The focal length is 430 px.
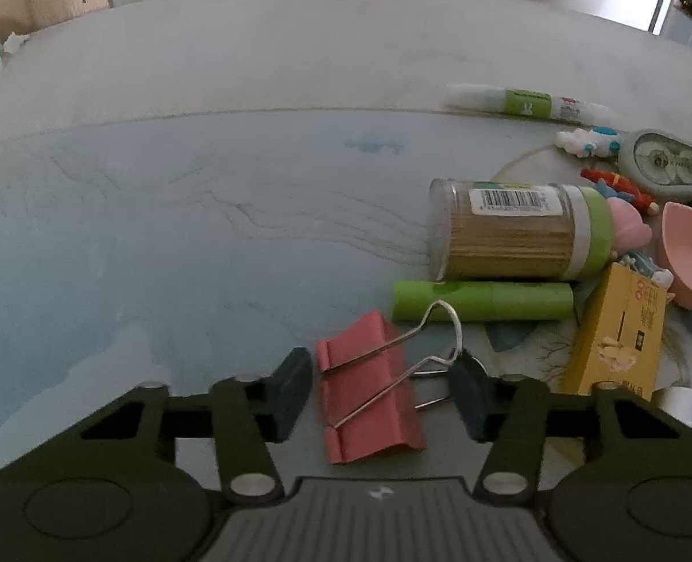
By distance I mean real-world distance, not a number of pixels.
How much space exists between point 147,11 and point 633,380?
609mm

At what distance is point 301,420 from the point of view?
171 millimetres

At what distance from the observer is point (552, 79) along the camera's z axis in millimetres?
322

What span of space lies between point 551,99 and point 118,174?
31.1 centimetres

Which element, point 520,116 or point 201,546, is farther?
point 520,116

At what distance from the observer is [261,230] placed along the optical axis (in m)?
0.23

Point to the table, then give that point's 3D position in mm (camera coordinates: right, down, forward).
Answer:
[155, 217], at (-113, -35, 234)

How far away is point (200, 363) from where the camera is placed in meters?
0.18

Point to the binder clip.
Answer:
(370, 390)

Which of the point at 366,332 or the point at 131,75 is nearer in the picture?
the point at 366,332

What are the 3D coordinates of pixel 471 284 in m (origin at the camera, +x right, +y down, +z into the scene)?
(0.054, 0.002, 0.181)

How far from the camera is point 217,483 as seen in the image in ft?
0.49

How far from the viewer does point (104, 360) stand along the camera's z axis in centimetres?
18.4

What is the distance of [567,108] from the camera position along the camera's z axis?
0.27 meters

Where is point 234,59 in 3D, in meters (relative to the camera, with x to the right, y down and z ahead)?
(-0.102, -0.192, 0.334)

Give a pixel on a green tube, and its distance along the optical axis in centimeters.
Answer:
(482,301), 17.9 centimeters

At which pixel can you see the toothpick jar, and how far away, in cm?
(517, 237), 17.1 cm

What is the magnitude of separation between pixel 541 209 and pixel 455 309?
0.06 meters

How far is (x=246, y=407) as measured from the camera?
0.09 m

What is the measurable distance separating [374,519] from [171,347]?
159 millimetres

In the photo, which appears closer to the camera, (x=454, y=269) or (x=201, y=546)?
(x=201, y=546)
